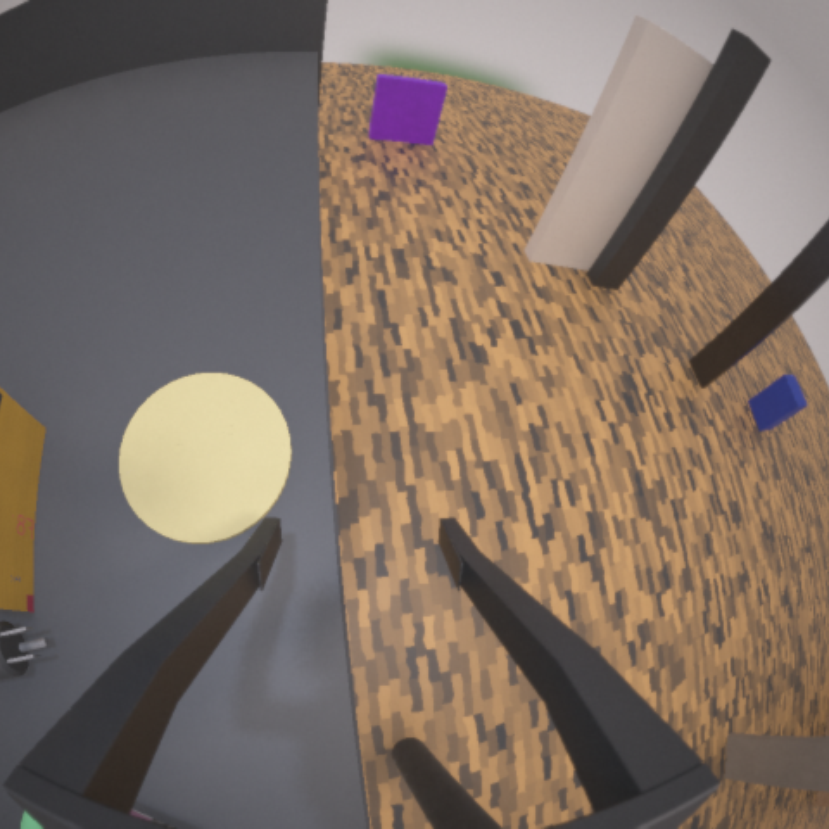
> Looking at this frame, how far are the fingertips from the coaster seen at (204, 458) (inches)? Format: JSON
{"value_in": 3.3}
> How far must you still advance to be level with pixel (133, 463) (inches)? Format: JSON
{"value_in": 1.3}
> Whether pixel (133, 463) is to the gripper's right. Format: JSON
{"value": false}
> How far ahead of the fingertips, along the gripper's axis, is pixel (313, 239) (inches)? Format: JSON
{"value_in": 5.6}
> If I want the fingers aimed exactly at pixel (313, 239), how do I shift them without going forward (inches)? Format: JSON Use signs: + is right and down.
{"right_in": -1.3, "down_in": -5.7}
